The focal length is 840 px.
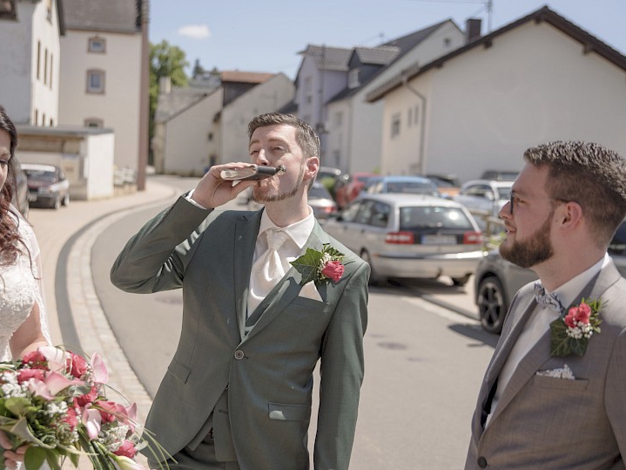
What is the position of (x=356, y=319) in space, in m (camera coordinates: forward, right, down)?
(3.00, 0.15, 0.30)

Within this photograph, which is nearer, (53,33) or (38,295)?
(38,295)

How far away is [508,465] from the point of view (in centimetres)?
240

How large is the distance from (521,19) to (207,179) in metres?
36.2

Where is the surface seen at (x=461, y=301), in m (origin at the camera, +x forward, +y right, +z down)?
(14.56, 2.56, 1.14)

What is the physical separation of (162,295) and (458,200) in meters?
15.3

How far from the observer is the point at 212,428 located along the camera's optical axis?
2.93m

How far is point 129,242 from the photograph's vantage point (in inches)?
124

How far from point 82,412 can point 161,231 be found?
30.6 inches

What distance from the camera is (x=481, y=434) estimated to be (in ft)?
8.28

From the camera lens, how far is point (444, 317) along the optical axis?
1296cm

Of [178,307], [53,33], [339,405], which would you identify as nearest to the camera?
[339,405]

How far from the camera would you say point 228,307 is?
2993 millimetres

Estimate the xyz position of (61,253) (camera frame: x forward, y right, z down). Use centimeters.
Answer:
(1780, -536, 39)

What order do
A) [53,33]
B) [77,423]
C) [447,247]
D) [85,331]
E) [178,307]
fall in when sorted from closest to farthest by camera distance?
[77,423] < [85,331] < [178,307] < [447,247] < [53,33]

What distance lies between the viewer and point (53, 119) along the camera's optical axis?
154 ft

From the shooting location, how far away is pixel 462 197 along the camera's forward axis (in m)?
27.4

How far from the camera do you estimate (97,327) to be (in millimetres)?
10648

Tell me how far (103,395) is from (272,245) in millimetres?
862

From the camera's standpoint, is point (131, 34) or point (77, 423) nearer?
point (77, 423)

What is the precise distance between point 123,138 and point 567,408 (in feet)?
174

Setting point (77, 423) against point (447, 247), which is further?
point (447, 247)

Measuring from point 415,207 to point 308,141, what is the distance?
12.2m
